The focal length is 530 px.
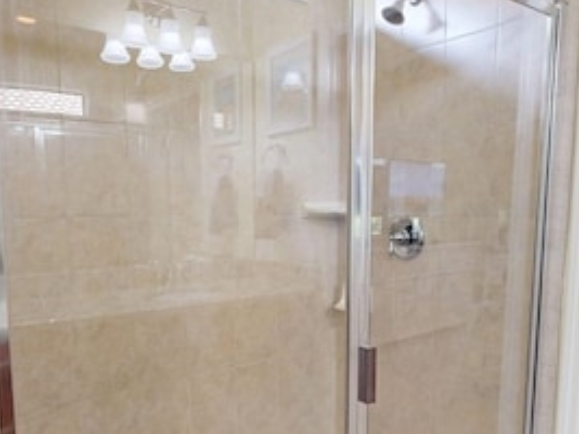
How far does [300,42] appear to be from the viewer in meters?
1.79

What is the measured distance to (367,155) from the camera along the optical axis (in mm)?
1298

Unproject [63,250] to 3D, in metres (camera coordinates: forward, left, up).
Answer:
(1.47, 0.62, -0.10)

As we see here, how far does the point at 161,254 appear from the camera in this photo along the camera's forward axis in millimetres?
1636

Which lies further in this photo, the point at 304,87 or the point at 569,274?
the point at 304,87

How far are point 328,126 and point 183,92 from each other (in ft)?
1.48

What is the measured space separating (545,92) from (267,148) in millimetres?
829

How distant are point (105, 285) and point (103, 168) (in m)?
0.34

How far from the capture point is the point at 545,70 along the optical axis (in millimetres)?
1523

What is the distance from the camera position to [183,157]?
167 cm

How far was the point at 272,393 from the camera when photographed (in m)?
1.80

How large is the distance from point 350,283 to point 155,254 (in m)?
0.66

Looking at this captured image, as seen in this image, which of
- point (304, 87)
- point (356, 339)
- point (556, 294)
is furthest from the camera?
point (304, 87)

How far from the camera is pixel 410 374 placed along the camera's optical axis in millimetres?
1568

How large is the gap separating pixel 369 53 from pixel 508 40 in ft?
1.60

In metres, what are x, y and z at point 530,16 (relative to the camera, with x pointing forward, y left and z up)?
(1.49, -0.64, 0.53)

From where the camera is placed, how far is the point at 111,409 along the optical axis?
1.54 metres

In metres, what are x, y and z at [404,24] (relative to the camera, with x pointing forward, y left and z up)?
(1.52, -0.31, 0.52)

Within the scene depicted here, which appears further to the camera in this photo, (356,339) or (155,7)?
(155,7)

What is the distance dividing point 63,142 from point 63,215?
198mm

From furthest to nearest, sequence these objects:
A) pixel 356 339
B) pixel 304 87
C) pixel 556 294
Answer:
pixel 304 87
pixel 556 294
pixel 356 339

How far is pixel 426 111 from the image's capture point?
157cm
